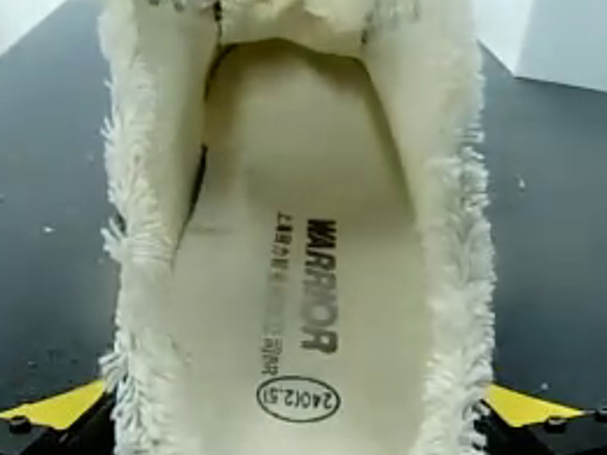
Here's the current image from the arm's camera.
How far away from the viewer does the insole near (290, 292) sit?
11.6 cm or so.
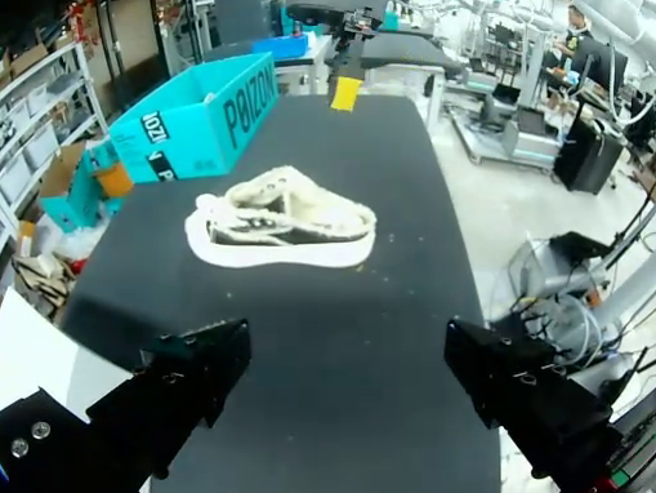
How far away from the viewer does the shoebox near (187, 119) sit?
39.4 cm or so.
